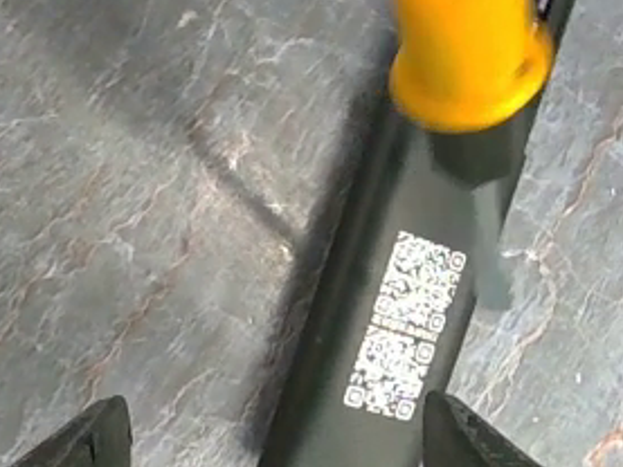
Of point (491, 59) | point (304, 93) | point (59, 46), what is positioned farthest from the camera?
point (304, 93)

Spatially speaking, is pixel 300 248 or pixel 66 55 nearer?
pixel 66 55

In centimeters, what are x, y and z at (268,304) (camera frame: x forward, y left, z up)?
(20.0, 1.0, -1.6)

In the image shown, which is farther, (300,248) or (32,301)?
(300,248)

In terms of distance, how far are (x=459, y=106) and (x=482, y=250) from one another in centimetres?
9.8

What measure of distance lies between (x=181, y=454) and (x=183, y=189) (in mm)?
60

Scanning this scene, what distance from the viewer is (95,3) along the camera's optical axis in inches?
7.04

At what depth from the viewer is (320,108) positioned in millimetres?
200

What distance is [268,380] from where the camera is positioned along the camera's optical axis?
202 mm

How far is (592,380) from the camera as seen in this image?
0.784ft

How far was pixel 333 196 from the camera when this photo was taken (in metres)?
0.203

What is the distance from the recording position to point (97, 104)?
0.594 feet

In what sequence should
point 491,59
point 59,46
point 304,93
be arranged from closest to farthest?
point 491,59 < point 59,46 < point 304,93

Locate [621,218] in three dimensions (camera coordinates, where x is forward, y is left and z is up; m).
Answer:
(0.236, -0.082, 0.004)

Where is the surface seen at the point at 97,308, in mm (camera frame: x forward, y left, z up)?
(185, 45, -16)

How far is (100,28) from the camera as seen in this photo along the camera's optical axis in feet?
0.589

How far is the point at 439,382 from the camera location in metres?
0.203

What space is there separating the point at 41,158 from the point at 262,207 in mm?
48

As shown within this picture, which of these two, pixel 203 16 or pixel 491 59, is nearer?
pixel 491 59

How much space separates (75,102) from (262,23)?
43 millimetres

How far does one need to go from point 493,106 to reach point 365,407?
0.329 feet

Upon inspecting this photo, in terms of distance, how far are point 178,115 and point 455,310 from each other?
2.99 inches

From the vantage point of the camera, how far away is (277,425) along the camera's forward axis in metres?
0.196
